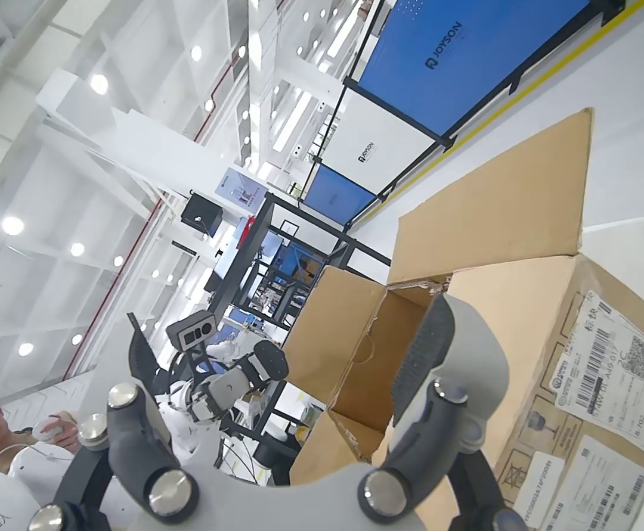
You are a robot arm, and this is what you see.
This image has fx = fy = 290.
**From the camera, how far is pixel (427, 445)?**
0.065 meters

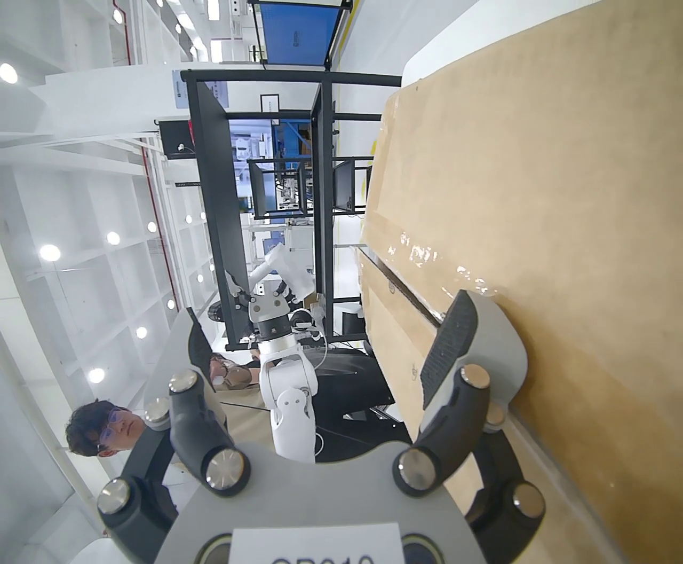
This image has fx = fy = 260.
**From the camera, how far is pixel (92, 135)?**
3.023 meters

